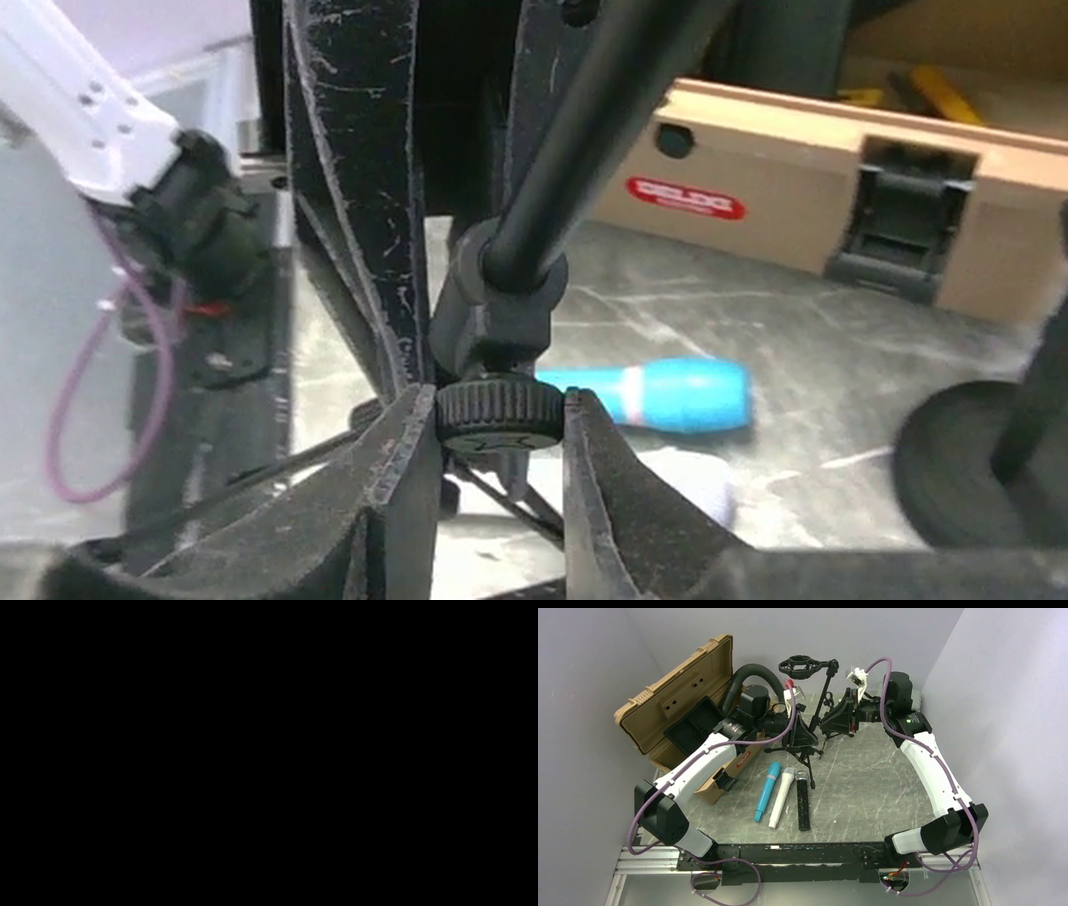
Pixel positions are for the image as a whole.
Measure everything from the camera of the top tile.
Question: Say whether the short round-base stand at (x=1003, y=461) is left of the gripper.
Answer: No

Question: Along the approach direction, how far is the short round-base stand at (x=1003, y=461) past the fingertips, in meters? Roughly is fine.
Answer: Approximately 0.14 m

